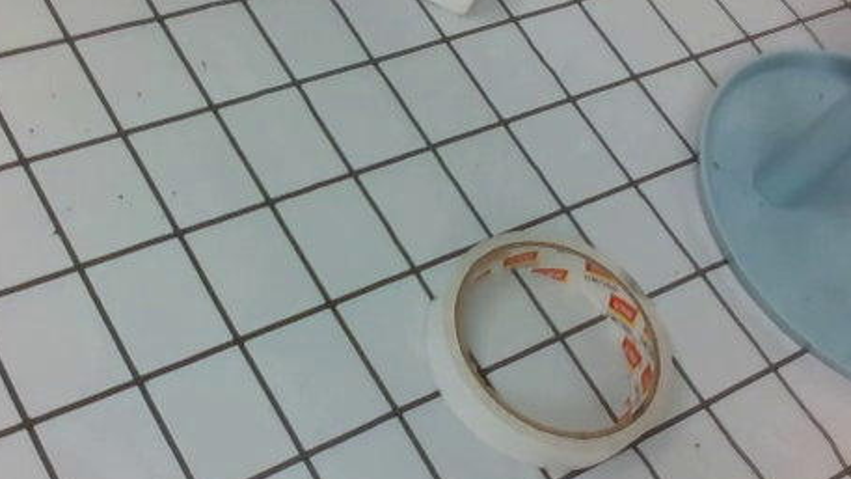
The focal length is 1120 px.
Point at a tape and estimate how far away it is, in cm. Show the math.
Position in the image: (552, 349)
Opposite edges: (468, 252), (625, 448)
Size in the image = sqrt((625 - 468)^2 + (448 - 252)^2) = 251 px
True size: about 9.4 cm
Depth = focal length * true size / size in the image = 1120 * 9.4 / 251 = 41.9 cm
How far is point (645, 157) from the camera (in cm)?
50.9
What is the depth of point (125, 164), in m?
0.434
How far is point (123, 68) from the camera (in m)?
0.456
